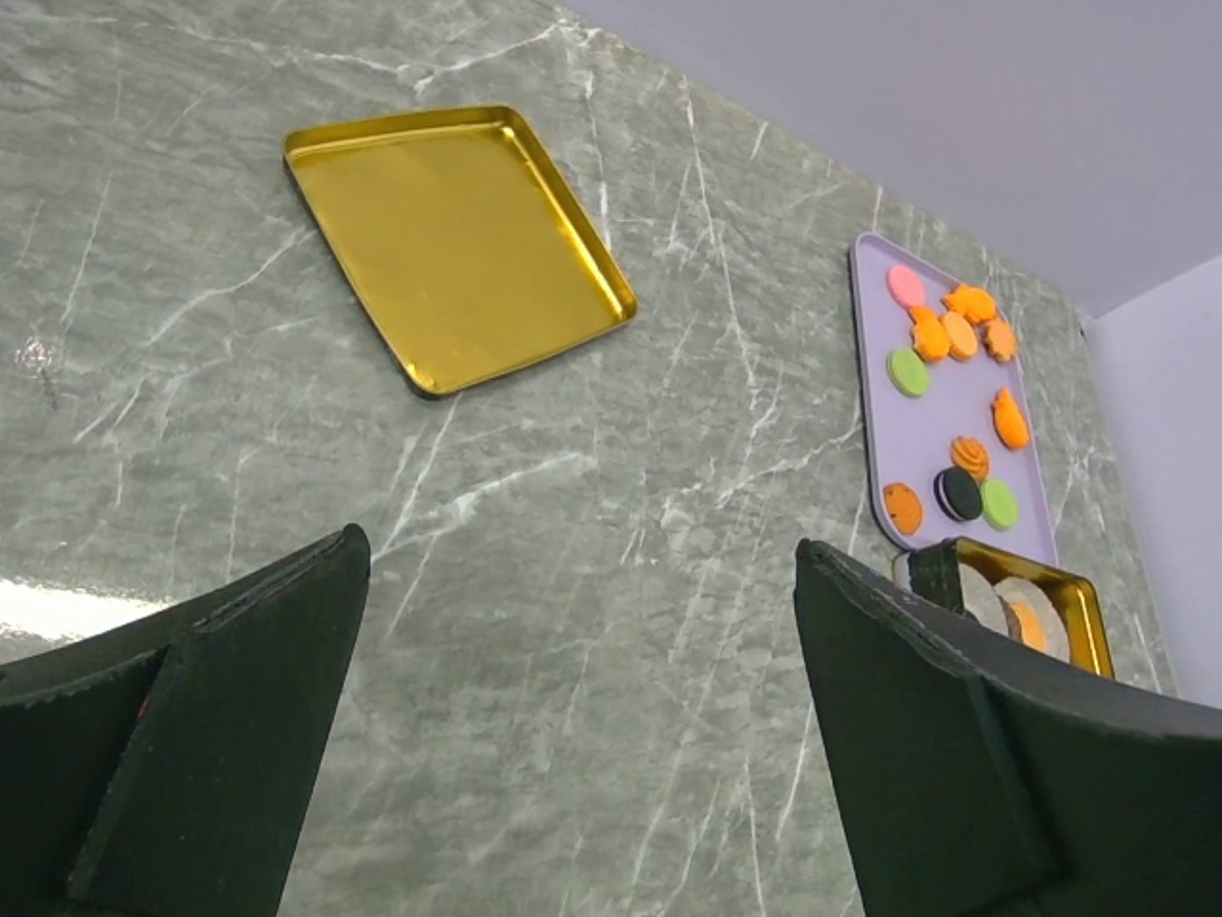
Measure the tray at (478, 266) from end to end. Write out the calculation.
Physical size: about 18.1 cm
Opposite edges: (396, 115), (532, 362)
Size in the image = sqrt((532 - 396)^2 + (362 - 115)^2) = 282 px
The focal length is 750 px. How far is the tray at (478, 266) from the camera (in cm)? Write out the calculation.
Distance = focal length * physical size / size in the image = 750 * 18.1 / 282 = 48.1 cm
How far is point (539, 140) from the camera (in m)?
0.510
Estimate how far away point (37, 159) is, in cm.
35.8
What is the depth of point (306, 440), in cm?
37.5
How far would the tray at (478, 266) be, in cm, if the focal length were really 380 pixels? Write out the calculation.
Distance = focal length * physical size / size in the image = 380 * 18.1 / 282 = 24.4 cm
